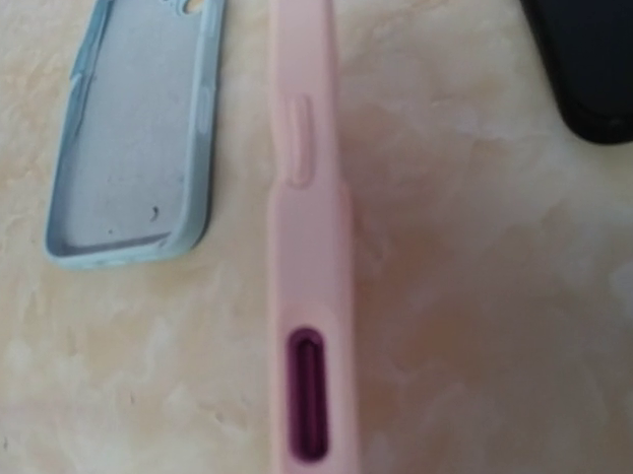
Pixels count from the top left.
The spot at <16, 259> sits 21.5cm from the camera.
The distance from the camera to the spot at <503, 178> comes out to 14.4cm.
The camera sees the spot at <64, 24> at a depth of 25.8cm.
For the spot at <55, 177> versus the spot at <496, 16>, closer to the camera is the spot at <496, 16>.
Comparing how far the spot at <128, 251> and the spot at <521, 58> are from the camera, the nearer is the spot at <521, 58>.
